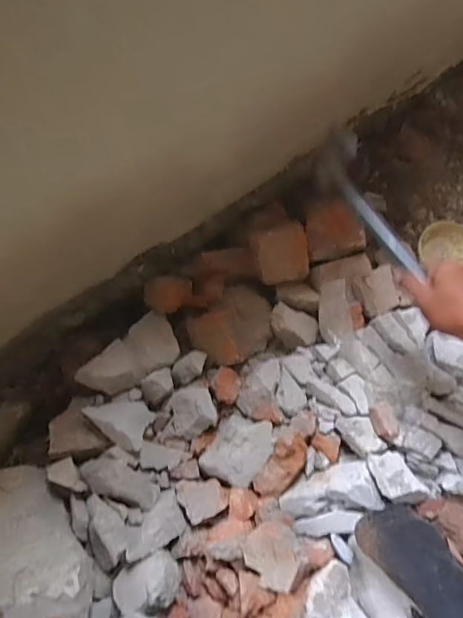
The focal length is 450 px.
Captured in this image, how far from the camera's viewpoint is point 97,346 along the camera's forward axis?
724 millimetres

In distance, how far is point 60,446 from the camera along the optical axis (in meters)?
0.642

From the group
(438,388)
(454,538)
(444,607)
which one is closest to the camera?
(444,607)

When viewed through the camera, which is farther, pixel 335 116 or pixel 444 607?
pixel 335 116

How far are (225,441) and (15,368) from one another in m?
0.341

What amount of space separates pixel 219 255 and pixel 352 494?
40.8 centimetres

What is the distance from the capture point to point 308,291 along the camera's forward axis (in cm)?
74.0

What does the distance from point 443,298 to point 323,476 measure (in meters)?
0.306

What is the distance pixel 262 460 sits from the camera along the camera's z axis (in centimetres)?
63.9

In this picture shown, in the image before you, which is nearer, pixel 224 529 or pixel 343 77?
pixel 224 529

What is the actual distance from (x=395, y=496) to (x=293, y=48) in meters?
0.695

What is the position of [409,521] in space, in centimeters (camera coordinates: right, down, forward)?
(22.5, 26.7, 57.2)

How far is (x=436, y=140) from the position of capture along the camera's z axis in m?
0.816

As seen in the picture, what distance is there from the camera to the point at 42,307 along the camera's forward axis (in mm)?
677

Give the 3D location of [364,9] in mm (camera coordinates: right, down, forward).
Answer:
(223, -502, 762)

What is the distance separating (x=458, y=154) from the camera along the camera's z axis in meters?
0.812

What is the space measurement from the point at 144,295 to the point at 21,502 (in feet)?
1.107

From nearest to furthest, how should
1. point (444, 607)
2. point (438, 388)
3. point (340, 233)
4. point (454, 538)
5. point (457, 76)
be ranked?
point (444, 607) → point (454, 538) → point (438, 388) → point (340, 233) → point (457, 76)

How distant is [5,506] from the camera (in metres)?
0.584

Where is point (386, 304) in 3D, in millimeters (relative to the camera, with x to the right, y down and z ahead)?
(238, -6, 694)

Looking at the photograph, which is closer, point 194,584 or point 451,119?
point 194,584

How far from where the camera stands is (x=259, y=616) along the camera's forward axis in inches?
22.98

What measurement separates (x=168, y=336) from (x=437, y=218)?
50.1 cm
